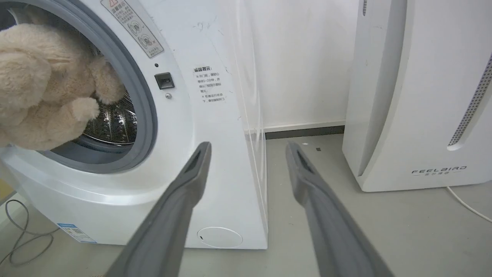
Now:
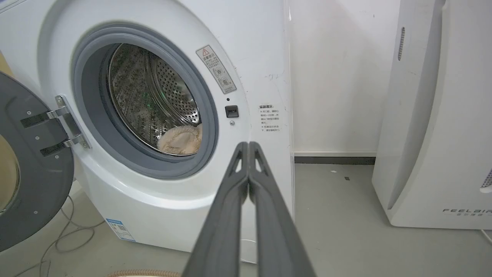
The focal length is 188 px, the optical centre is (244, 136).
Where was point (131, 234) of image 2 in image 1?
[89, 236]
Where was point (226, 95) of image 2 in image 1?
[154, 60]
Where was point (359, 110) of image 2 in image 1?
[327, 77]
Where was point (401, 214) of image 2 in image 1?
[371, 180]
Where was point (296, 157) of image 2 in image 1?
[267, 134]
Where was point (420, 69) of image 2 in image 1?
[386, 20]
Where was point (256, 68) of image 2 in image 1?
[179, 15]
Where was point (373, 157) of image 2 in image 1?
[342, 126]
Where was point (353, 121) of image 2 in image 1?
[322, 90]
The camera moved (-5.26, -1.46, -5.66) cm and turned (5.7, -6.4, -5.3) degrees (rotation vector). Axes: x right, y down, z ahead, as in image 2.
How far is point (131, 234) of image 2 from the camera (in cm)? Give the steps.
Match in image 1: (89, 236)
Lens distortion: too large to triangulate
Depth ≈ 62.6 cm
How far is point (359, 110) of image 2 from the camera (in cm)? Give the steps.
Match in image 1: (327, 77)
Lens distortion: small
With the camera's turn undone = (327, 77) rotated by (-5.7, 6.4, 5.3) degrees = (356, 103)
Parallax in y = 103 − 110 = -7 px, too small to triangulate
Depth ≈ 75.4 cm
